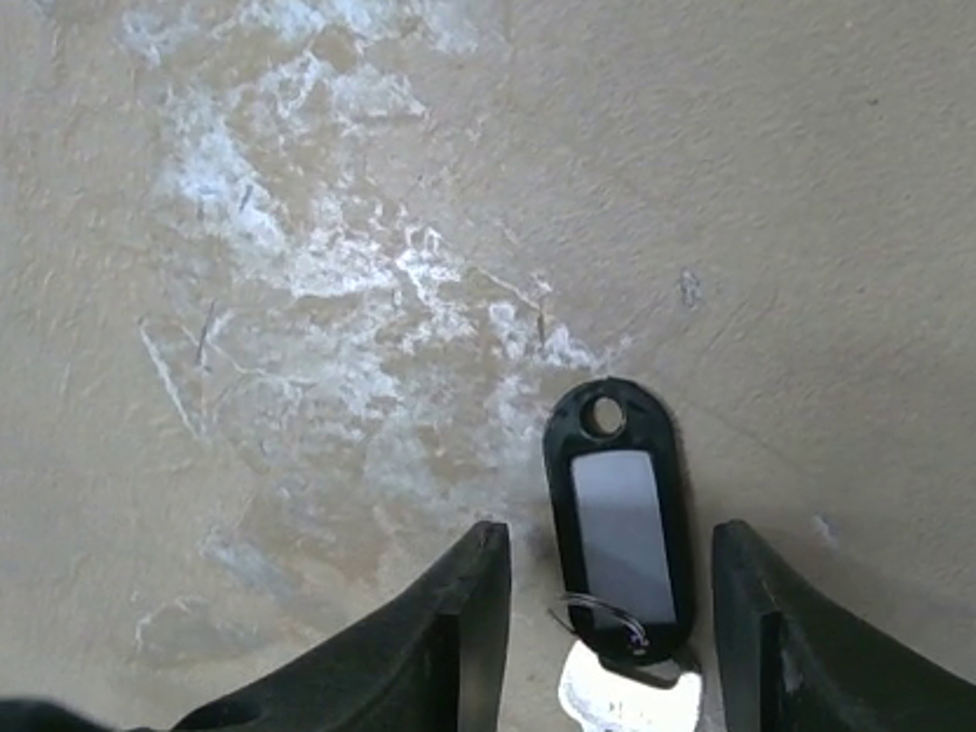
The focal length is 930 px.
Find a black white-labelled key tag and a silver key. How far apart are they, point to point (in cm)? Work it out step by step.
Black white-labelled key tag: at (613, 463), depth ≈ 15.3 cm
Silver key: at (629, 721), depth ≈ 16.3 cm
Offset in the image plane ≈ 4.6 cm
Depth offset = 16.3 - 15.3 = 1.0 cm
Total distance = sqrt(offset in the image plane^2 + depth offset^2) = sqrt(4.6^2 + 1.0^2) = 4.7 cm
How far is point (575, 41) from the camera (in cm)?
14.3
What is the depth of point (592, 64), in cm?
14.3
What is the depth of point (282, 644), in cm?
17.9
